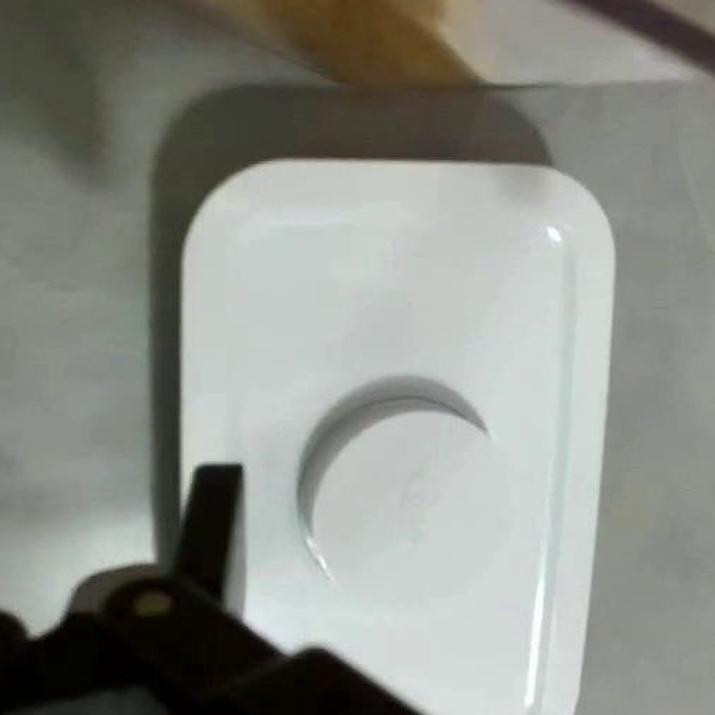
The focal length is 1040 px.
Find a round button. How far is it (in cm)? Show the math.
Position in the image: (404, 471)
Opposite edges: (300, 501), (509, 501)
Span in the image = 509 - 300 = 209 px
Actual span ~ 5.1 cm
Distance = focal length * actual span / span in the image = 1040 * 5.1 / 209 = 25.4 cm
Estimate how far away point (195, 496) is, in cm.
14.1
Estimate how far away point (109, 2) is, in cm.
24.1
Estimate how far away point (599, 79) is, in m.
0.276
